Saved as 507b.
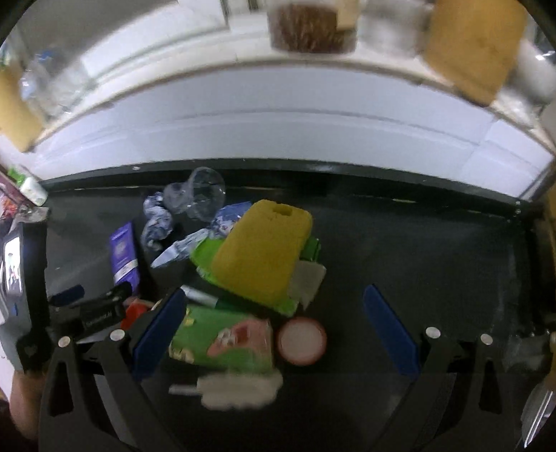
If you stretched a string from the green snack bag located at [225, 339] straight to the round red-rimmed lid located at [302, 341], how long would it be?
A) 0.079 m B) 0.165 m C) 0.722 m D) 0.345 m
A)

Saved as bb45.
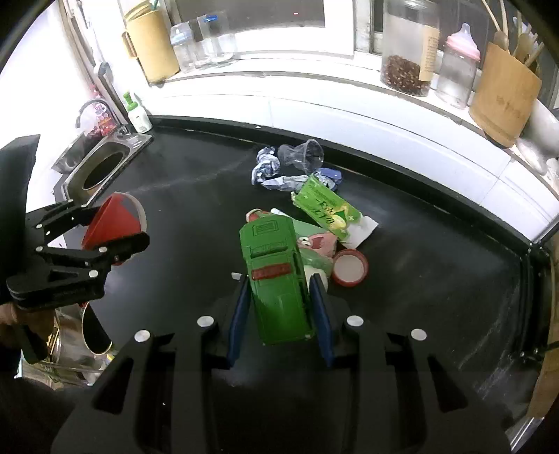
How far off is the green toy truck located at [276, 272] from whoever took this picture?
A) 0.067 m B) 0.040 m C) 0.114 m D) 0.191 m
C)

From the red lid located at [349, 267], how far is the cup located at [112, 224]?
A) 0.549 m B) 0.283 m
B)

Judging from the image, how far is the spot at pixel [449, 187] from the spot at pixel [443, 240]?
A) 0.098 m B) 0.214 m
A)

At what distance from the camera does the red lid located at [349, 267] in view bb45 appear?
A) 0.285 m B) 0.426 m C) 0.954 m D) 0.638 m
A)

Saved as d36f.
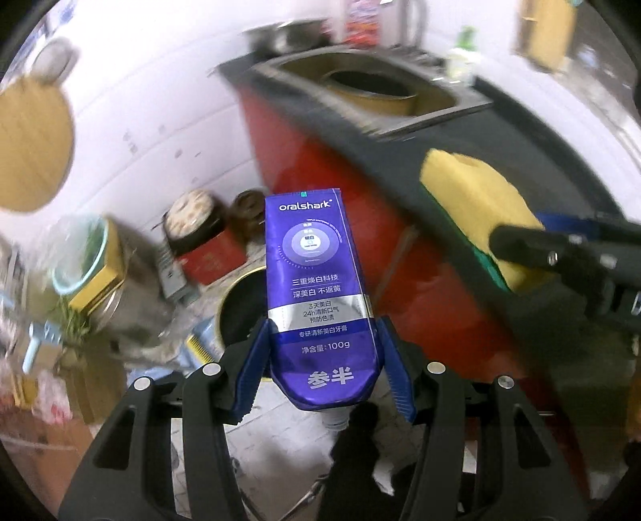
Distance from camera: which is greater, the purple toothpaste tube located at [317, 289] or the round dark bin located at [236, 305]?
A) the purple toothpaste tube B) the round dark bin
B)

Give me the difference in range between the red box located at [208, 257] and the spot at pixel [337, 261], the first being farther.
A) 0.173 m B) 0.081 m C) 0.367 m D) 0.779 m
D)

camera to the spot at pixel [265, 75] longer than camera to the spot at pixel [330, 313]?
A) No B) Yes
B)

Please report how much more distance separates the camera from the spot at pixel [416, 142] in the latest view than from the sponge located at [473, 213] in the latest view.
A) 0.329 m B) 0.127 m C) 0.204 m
C)

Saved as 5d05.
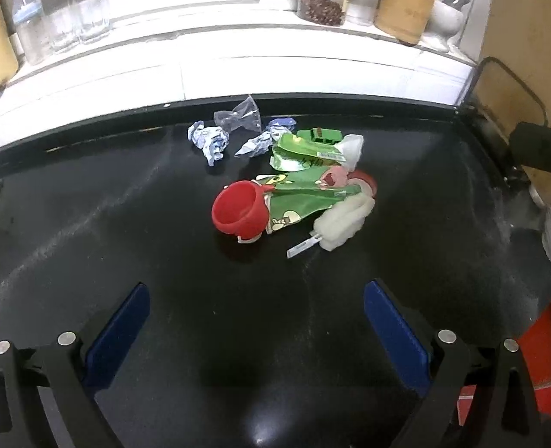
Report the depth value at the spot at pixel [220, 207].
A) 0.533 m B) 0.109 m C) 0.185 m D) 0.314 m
D)

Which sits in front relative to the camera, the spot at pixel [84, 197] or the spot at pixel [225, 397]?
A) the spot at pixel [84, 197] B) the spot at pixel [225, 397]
B)

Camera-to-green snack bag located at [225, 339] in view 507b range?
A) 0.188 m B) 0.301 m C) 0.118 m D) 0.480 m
A)

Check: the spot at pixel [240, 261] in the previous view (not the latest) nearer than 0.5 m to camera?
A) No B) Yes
A)

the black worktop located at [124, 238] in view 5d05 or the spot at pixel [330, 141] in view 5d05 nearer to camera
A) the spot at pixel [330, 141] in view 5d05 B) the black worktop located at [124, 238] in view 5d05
B)

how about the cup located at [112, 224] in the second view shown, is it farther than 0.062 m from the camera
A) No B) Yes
B)

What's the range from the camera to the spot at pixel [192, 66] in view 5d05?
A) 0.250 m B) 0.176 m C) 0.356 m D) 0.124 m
C)

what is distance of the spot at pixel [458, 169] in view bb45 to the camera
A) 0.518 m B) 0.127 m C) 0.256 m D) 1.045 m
C)

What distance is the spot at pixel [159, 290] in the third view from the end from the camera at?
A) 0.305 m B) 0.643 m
A)

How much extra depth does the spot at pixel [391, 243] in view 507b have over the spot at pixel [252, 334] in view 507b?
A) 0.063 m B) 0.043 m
A)

